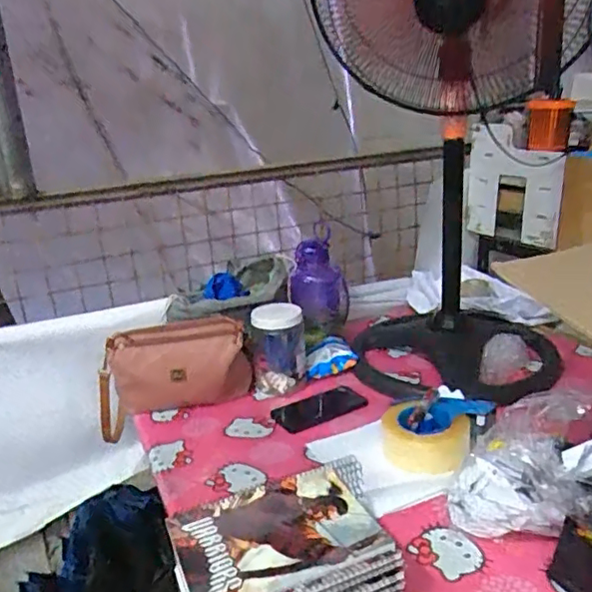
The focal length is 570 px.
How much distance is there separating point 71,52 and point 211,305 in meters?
0.957

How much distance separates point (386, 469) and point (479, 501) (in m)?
0.176

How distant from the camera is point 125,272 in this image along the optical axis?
1.135m

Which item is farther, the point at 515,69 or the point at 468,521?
the point at 515,69

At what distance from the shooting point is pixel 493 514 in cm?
66.5

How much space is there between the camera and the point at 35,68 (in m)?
1.403

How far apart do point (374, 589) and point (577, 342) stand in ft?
2.699

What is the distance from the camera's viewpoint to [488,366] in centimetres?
108.1

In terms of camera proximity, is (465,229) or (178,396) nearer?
(178,396)

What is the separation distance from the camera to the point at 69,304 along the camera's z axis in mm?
1104

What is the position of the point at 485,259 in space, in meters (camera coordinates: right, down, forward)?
(0.513, -0.100, 1.544)

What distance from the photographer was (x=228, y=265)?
1230 millimetres

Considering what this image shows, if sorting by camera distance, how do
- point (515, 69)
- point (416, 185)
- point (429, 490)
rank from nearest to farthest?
point (429, 490)
point (515, 69)
point (416, 185)

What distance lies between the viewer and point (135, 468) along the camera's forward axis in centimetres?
116.7

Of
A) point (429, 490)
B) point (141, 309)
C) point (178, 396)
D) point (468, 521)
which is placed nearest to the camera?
point (468, 521)

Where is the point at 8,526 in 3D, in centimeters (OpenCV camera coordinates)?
(-54.1, 43.4, 107.1)

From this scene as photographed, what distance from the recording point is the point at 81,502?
1.133m

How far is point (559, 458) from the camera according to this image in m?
0.620

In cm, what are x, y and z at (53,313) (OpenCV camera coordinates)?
(-46.6, 3.5, 109.5)

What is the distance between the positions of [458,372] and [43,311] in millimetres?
810

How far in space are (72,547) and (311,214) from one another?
0.949 metres

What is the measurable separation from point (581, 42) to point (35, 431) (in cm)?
115.4

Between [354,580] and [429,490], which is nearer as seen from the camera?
[354,580]
